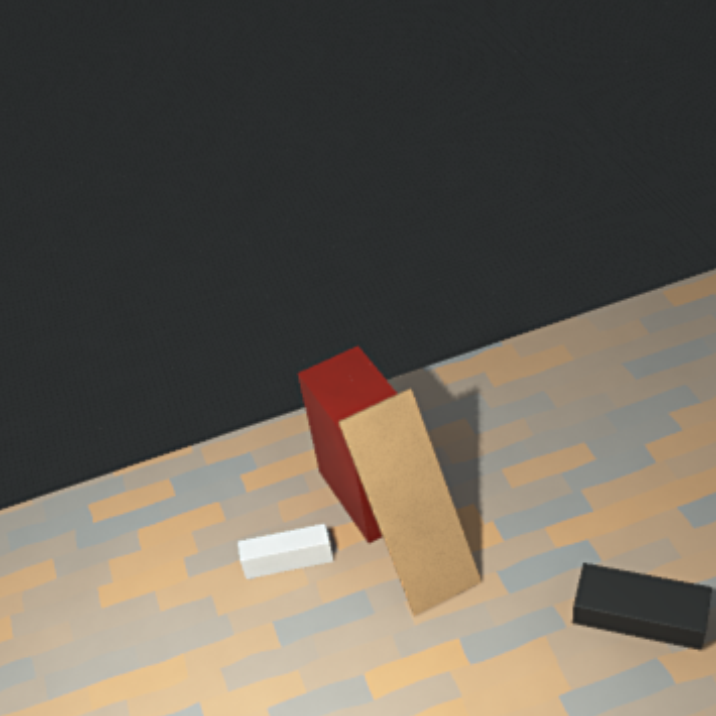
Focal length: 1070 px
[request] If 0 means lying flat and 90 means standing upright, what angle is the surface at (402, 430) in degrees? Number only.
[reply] 58
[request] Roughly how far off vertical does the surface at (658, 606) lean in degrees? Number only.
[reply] 90
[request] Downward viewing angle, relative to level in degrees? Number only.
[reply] 43
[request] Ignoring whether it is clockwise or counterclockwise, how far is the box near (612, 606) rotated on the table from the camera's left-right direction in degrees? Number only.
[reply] 17
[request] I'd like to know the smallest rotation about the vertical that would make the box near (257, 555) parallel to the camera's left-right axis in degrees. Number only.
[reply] 10
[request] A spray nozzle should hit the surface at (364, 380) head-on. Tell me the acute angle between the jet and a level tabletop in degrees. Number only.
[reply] 90
